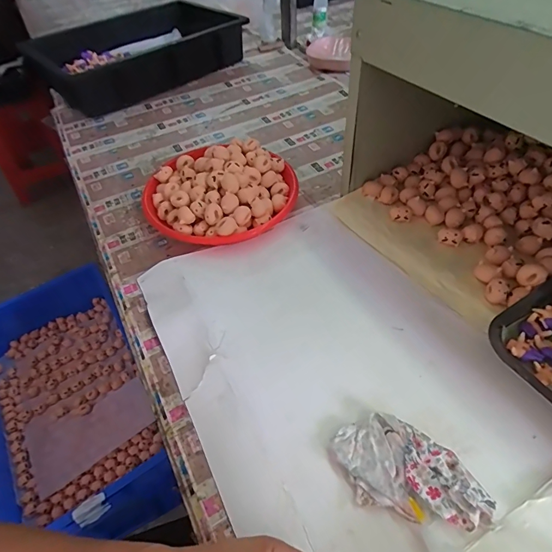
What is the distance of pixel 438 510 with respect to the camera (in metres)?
0.325

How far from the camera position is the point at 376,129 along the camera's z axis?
0.544 m

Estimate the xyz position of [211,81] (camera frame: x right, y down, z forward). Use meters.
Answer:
(-0.147, -0.444, 0.872)

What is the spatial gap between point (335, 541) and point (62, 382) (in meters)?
0.920

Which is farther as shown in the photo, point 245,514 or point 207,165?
point 207,165

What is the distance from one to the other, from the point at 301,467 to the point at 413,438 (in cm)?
10.8

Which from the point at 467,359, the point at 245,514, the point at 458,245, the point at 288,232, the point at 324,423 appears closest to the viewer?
the point at 245,514

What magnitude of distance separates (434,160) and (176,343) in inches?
18.59

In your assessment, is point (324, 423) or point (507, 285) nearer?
point (324, 423)

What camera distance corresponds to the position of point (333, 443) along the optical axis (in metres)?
0.365

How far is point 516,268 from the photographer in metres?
0.461

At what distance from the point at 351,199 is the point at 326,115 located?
10.79 inches

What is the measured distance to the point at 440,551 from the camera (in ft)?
0.979

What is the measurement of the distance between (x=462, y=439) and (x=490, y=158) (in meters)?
0.402

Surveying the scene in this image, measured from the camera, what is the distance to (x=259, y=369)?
42.1cm

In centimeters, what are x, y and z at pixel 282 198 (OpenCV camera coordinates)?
(1.0, -11.9, 58.6)

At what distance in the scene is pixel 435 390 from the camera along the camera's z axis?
40.4 cm

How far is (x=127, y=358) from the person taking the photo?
3.379 ft

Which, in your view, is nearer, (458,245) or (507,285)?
(507,285)

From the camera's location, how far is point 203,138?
0.754 metres

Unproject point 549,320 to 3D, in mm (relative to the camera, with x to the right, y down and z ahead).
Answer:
(297, 48, 416)

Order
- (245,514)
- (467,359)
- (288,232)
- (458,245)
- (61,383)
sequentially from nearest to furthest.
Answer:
1. (245,514)
2. (467,359)
3. (458,245)
4. (288,232)
5. (61,383)

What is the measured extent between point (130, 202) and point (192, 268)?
0.209m
